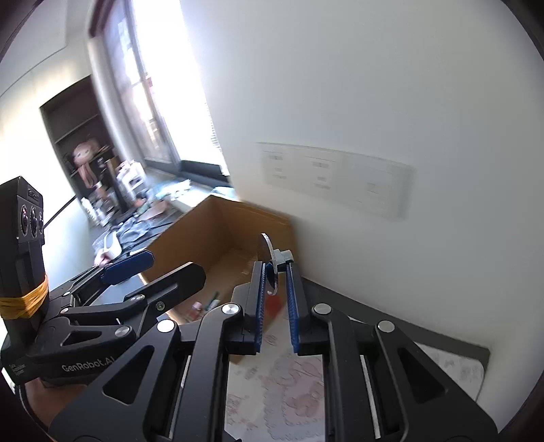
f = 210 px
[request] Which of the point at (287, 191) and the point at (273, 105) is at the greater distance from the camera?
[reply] Checking the point at (287, 191) against the point at (273, 105), the farther from the camera turns out to be the point at (287, 191).
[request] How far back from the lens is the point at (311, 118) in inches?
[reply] The camera sees the point at (311, 118) at a depth of 11.1 in.
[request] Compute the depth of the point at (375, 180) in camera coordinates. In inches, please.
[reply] In camera coordinates, the point at (375, 180) has a depth of 10.7 in.
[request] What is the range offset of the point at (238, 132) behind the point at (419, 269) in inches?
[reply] The depth of the point at (238, 132) minus the depth of the point at (419, 269) comes out to 3.6 in.
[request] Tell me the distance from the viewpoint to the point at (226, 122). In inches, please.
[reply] Relative to the camera, the point at (226, 122) sits at a depth of 15.7 in.
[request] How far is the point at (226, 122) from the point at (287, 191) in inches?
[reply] The straight-line distance between the point at (226, 122) and the point at (287, 191) is 7.7 in.
